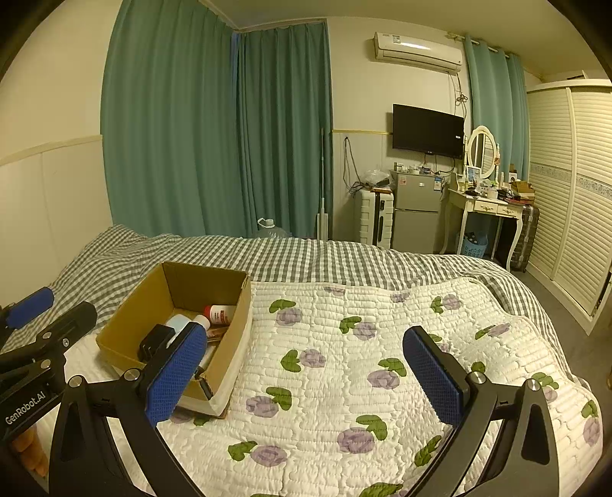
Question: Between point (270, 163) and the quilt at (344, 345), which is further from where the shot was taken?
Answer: point (270, 163)

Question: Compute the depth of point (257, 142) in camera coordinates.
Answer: 2.15 m

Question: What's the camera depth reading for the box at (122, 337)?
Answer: 0.27 m

